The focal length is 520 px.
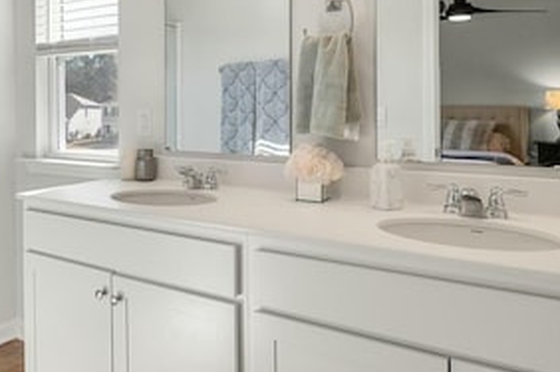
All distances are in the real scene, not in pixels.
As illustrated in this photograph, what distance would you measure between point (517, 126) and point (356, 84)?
0.47 metres

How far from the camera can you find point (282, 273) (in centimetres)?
135

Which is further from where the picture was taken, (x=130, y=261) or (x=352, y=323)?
(x=130, y=261)

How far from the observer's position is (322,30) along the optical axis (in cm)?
181

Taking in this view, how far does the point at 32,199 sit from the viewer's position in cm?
175

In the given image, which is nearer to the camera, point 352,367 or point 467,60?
point 352,367

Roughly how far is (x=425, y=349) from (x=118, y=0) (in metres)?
1.84

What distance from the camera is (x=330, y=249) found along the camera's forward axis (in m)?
1.29

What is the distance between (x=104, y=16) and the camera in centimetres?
229

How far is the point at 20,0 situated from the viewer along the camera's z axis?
2502 mm

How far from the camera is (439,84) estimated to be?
5.56 ft

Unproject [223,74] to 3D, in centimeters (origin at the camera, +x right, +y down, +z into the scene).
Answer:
(-23, -44, 201)

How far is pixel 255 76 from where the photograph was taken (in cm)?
196

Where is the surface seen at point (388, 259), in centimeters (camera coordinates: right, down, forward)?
(22, 15, 123)

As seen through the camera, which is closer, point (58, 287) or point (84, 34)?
point (58, 287)

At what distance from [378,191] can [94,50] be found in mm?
1503

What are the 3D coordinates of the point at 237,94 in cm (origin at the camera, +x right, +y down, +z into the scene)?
(-18, -36, 199)

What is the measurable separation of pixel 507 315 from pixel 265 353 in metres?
0.56

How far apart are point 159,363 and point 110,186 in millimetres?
770

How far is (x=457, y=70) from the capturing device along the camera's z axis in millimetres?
1674

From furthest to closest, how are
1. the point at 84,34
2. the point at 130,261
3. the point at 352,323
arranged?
the point at 84,34, the point at 130,261, the point at 352,323

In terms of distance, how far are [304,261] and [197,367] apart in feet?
1.51

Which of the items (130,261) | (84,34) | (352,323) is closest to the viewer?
(352,323)
